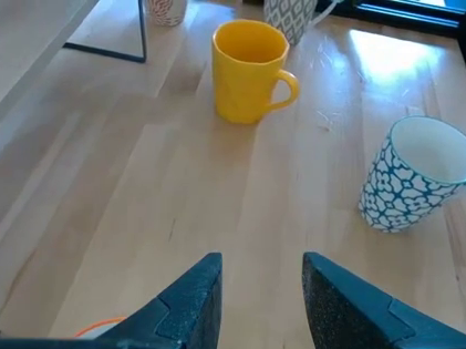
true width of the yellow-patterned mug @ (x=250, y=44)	3 inches
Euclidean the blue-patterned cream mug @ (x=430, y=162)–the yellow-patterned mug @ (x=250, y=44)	10 inches
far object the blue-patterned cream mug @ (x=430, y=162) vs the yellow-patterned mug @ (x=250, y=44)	The yellow-patterned mug
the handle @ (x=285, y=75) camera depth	17 inches
